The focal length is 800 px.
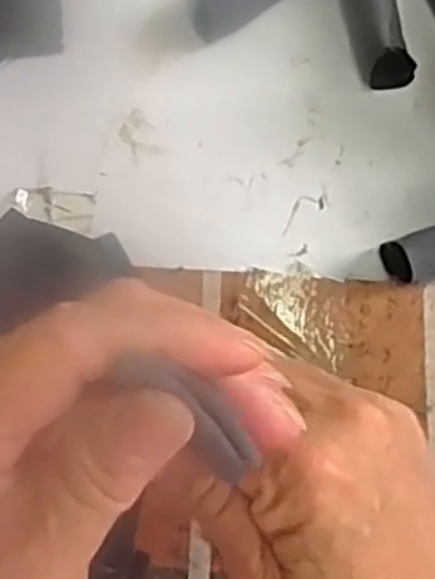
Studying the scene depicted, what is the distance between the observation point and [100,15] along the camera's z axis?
0.447m

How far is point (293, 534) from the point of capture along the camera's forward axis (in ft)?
0.724

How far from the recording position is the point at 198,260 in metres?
0.413

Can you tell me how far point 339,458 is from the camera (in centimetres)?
22.1

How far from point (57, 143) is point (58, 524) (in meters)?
0.298

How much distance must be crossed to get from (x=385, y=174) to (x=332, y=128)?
3.8 cm

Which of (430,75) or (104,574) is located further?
(430,75)

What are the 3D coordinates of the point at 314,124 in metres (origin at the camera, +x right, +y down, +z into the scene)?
(0.054, -0.092, 0.438)

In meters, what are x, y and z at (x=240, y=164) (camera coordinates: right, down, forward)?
(0.012, -0.068, 0.430)

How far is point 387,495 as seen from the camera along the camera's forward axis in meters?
0.229

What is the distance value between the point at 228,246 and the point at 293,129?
0.077m

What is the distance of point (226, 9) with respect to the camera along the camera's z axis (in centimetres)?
44.2

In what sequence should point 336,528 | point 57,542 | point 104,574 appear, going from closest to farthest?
point 57,542
point 336,528
point 104,574

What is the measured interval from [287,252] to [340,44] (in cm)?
13.1

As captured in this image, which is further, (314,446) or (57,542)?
(314,446)

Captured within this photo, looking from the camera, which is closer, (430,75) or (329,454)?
(329,454)

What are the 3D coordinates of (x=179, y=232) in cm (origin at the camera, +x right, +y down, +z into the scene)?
(-2.0, -3.0, 41.9)

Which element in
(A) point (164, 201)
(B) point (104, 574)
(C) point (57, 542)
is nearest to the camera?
(C) point (57, 542)

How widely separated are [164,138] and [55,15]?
10.2 cm

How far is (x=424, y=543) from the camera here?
236 millimetres

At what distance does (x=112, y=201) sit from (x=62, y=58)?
9.2 cm

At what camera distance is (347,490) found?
0.723ft

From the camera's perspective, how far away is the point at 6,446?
164mm
